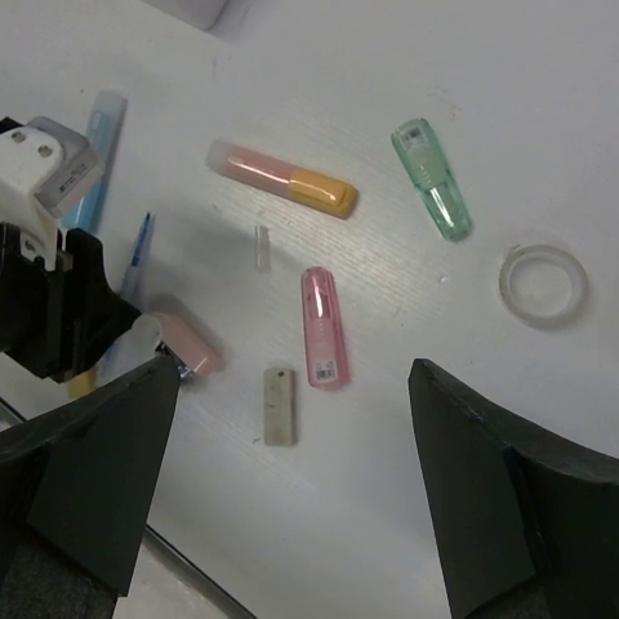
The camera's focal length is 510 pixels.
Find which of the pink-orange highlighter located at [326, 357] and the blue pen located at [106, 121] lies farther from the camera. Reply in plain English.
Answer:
the blue pen
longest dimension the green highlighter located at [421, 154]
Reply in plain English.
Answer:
I make the green highlighter located at [421, 154] about 8.7 centimetres.
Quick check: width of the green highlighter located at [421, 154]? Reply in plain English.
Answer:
roughly 2.3 centimetres
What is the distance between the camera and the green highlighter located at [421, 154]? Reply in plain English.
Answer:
Roughly 33.7 centimetres from the viewpoint.
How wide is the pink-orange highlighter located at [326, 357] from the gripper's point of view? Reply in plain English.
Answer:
2.5 centimetres wide.
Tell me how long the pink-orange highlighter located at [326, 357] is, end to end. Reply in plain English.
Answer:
Roughly 8.6 centimetres at its longest.
